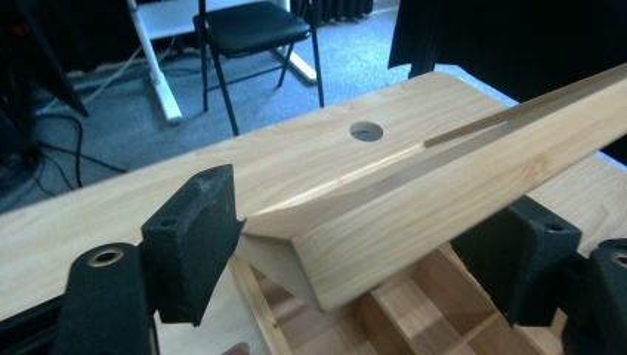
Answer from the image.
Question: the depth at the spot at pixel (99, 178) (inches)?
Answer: Roughly 47.9 in

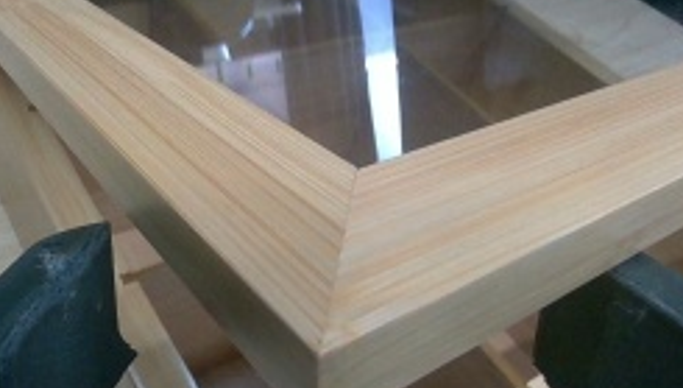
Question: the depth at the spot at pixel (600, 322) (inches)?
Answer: Roughly 3.3 in

